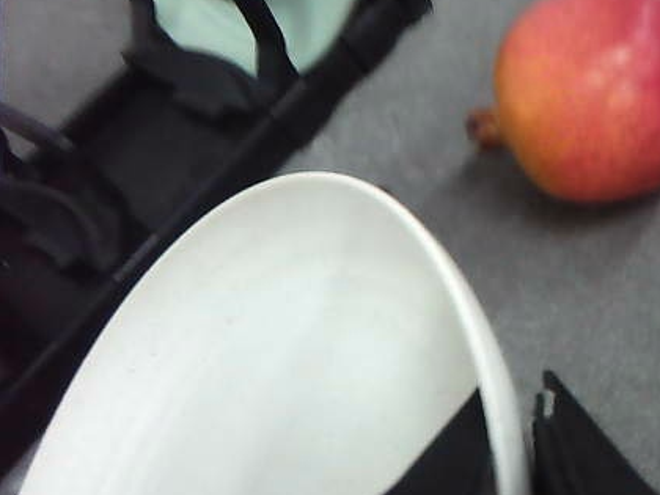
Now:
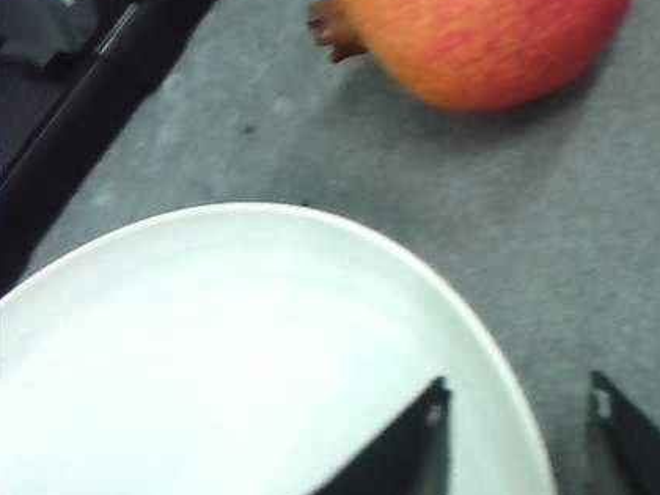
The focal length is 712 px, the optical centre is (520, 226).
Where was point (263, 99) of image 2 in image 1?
[398, 167]
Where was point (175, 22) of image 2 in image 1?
[327, 98]
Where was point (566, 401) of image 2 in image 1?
[637, 423]
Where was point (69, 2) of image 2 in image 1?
[254, 74]
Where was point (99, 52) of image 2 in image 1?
[271, 114]
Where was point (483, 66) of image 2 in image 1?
[602, 175]
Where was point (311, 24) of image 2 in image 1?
[468, 124]
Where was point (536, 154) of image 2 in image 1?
[619, 240]
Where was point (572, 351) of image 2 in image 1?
[644, 386]
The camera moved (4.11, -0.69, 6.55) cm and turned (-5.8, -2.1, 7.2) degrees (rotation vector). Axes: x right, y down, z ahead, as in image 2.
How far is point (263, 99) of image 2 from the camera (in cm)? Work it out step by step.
In image 1: (398, 167)
Lens distortion: small
With the camera's turn undone = (398, 167) rotated by (5.8, 2.1, -7.2) degrees = (412, 109)
Shift in x = 412 - 263 = 149 px
Pixels from centre = 412 - 520 = -108 px
Depth = (focal length × move right - pixels from centre × move ahead) / shift = (712 × 4.11 - (-108) × 6.55) / 149 = (2926.32 - (-707.4)) / 149 = 3633.72 / 149 = 24.4 cm
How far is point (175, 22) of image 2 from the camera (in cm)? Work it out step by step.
In image 1: (327, 98)
Lens distortion: small
With the camera's turn undone = (327, 98) rotated by (5.8, 2.1, -7.2) degrees = (332, 48)
Shift in x = 332 - 175 = 157 px
Pixels from centre = 332 - 520 = -188 px
Depth = (focal length × move right - pixels from centre × move ahead) / shift = (712 × 4.11 - (-188) × 6.55) / 157 = (2926.32 - (-1231.4)) / 157 = 4157.72 / 157 = 26.5 cm
